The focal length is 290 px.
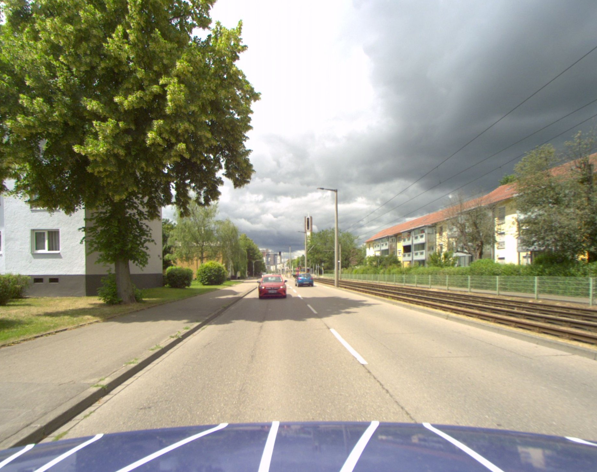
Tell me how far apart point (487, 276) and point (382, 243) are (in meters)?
40.1

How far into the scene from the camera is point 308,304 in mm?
15178

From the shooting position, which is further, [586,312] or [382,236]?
[382,236]

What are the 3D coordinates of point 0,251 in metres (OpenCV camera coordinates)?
(-15.65, 0.77, 14.24)

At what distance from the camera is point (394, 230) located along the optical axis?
6319cm

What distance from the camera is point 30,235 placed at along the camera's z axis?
13899mm

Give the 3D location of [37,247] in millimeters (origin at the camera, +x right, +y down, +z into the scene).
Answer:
(-13477, 552, 14166)

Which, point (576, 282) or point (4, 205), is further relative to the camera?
point (576, 282)

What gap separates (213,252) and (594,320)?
4188cm

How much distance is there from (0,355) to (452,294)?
2303cm

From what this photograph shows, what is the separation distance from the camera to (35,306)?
11.2 metres

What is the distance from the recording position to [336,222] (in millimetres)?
29411

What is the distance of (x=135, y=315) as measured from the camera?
395 inches

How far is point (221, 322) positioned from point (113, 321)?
339 centimetres

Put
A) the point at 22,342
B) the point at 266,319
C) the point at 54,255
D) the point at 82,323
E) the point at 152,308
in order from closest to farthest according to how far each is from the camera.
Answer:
the point at 22,342, the point at 82,323, the point at 266,319, the point at 152,308, the point at 54,255

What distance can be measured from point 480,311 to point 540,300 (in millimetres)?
5270

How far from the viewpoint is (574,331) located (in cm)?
842

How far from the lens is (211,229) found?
47.4 m

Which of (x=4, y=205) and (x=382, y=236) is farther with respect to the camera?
(x=382, y=236)

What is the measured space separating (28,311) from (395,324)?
41.8 feet

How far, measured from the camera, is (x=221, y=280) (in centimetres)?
3085

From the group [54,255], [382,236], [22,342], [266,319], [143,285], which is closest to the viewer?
[22,342]

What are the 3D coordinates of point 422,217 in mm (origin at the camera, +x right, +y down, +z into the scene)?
(22930, -3036, 58209)
